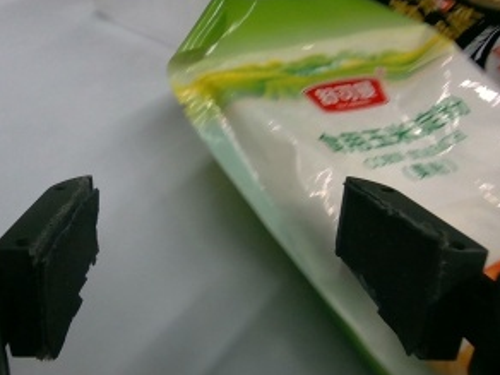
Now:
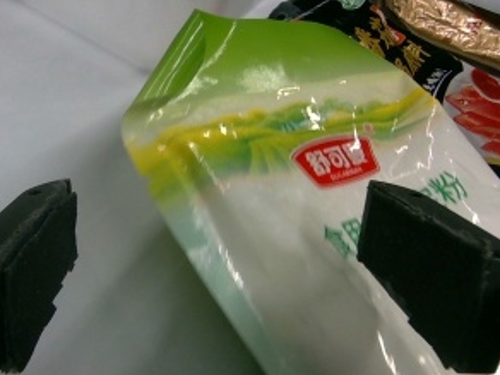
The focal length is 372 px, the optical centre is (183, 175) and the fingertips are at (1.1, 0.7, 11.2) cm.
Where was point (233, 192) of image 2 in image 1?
[245, 108]
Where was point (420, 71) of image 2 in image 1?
[469, 30]
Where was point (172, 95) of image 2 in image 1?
[204, 49]
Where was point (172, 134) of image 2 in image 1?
[203, 76]
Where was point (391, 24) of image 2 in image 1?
out of view
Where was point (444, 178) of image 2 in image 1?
[448, 101]
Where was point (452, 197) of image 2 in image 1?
[453, 115]
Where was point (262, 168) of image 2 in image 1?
[274, 97]
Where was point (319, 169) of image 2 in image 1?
[327, 101]
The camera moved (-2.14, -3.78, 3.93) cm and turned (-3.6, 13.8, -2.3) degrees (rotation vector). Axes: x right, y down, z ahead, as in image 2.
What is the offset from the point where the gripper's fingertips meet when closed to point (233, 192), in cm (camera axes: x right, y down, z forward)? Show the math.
Same point in image 1: (245, 108)
Lens distortion: small
Without the rotation = (245, 108) rotated by (3.6, -13.8, 2.3) degrees = (158, 85)
Disparity in y = 85 - 192 = -107 px
Pixels from centre = 85 - 175 = -90 px
Depth = (focal length × move down - pixels from centre × move ahead) / disparity = (372 × (-3.78) - (-90) × 3.93) / (-107) = (-1406.16 - (-353.7)) / (-107) = -1052.46 / (-107) = 9.8 cm
Right of the camera = (x - centre x) × depth / focal length = (233 - 183) × 9.8 / 372 = 1.3 cm
Down from the camera = (y - centre y) × depth / focal length = (192 - 175) × 9.8 / 372 = 0.4 cm
Offset = (right, down, depth) - fingertips = (1.3, 0.4, 9.8) - (1.1, 0.7, 11.2) = (0.2, -0.3, -1.4) cm
Between the fingers? yes
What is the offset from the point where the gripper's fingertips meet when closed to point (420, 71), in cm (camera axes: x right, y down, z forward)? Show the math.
Same point in image 1: (469, 30)
Lens distortion: small
Without the rotation = (469, 30) rotated by (3.6, -13.8, 2.3) degrees = (356, 33)
Disparity in x = 356 - 420 = -64 px
Pixels from centre = 356 - 183 = 173 px
Depth = (focal length × move right - pixels from centre × move ahead) / disparity = (372 × (-2.14) - 173 × 3.93) / (-64) = (-796.08 - 679.89) / (-64) = -1475.97 / (-64) = 23.1 cm
Right of the camera ≈ 14.9 cm
Down from the camera ≈ -6.6 cm
Offset = (right, down, depth) - fingertips = (14.9, -6.6, 23.1) - (1.1, 0.7, 11.2) = (13.8, -7.3, 11.9) cm
Between the fingers? no
